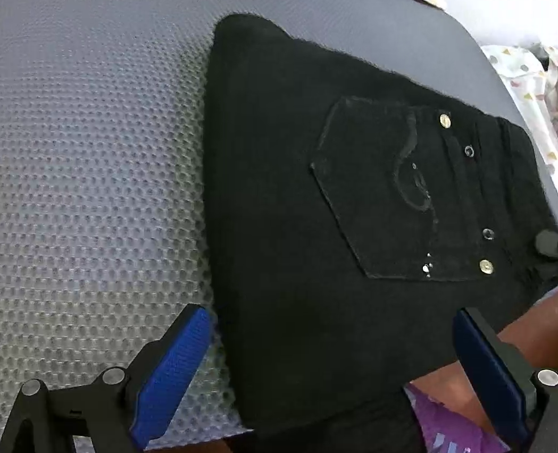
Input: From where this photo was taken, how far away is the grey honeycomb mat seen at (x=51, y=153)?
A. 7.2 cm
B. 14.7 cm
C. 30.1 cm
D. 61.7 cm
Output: B
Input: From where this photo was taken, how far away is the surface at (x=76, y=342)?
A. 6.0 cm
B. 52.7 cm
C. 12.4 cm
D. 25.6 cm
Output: C
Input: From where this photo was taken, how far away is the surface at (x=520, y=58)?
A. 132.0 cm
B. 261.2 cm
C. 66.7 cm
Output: C
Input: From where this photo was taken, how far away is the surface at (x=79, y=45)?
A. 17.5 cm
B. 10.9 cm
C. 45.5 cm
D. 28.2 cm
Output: A
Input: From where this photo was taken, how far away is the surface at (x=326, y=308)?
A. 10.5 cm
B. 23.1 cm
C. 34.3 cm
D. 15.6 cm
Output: D
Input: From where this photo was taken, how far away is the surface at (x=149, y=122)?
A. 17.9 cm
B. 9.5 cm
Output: A
